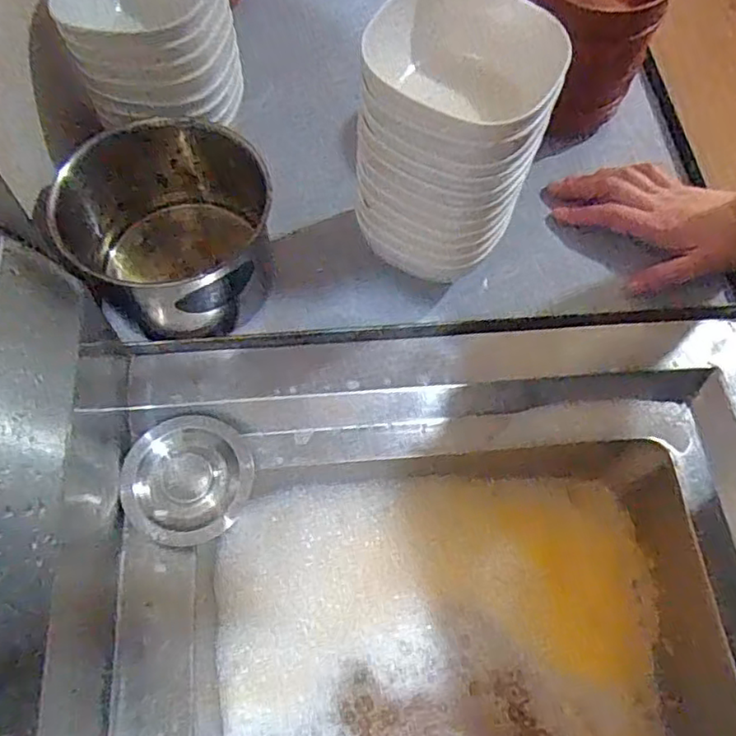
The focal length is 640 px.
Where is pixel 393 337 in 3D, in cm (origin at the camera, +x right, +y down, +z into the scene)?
(1.9, -2.2, 46.6)

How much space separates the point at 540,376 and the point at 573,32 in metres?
0.247

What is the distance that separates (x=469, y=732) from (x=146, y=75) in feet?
1.771

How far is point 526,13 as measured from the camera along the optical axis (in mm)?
386

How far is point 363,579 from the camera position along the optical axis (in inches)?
20.31

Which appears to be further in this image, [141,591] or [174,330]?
[174,330]

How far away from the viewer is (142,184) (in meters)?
0.478

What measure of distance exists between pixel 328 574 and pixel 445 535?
10.0 centimetres

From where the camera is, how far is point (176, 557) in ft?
1.350

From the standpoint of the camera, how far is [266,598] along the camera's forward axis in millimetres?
499

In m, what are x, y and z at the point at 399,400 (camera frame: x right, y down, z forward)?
(0.022, 0.023, 0.448)

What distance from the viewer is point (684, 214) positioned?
0.496 m

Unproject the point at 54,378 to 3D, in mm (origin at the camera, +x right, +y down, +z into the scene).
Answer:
(-208, 7, 425)

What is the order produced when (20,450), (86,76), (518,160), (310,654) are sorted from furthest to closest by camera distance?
1. (310,654)
2. (86,76)
3. (20,450)
4. (518,160)

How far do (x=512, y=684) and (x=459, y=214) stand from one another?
1.223ft

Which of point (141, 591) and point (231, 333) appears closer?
point (141, 591)

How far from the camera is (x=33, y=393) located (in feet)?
1.371

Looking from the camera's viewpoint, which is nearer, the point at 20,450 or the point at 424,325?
the point at 20,450

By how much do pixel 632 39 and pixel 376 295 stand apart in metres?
0.284

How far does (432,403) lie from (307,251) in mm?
161

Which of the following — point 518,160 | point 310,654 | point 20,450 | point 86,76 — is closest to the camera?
point 518,160

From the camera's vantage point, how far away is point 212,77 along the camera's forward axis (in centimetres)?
46.2

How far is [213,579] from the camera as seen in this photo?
488 mm
